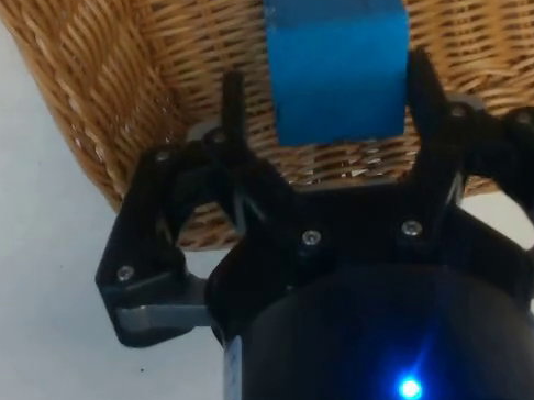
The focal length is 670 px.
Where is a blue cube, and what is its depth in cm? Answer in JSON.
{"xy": [336, 24], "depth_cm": 23.3}
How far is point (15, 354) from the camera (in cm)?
43.7
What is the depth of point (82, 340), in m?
0.43
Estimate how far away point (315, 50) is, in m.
0.24
